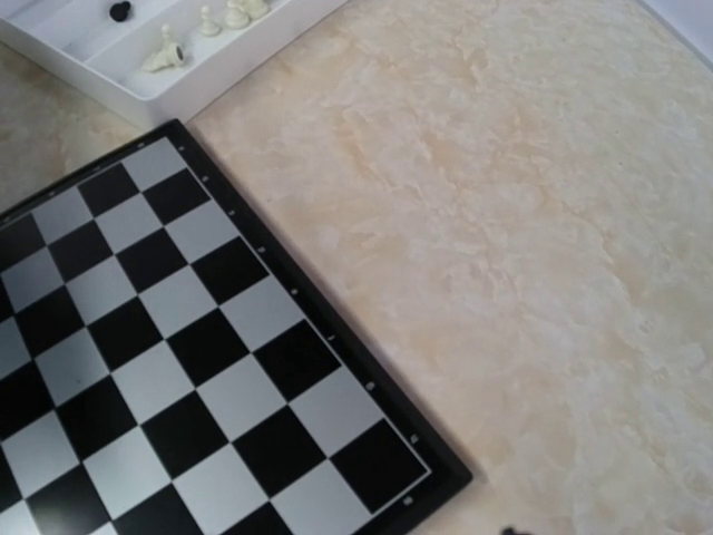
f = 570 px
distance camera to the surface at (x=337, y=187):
34.7 cm
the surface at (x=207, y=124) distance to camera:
37.7 cm
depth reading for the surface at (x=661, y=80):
41.3 cm
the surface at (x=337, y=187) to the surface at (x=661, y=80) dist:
28.7 cm
